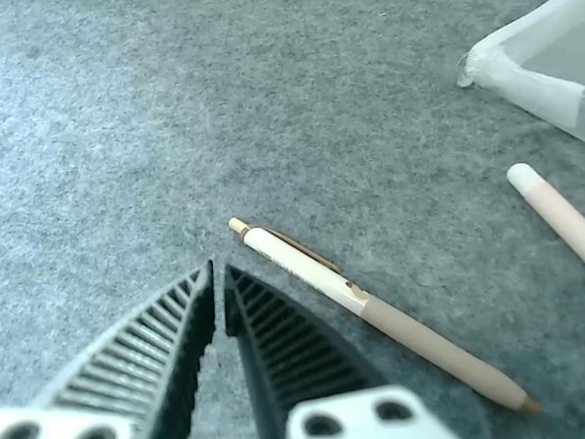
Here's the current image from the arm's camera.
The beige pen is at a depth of 16.9 cm.
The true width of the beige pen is 1.0 cm.
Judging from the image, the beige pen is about 13.4 cm long.
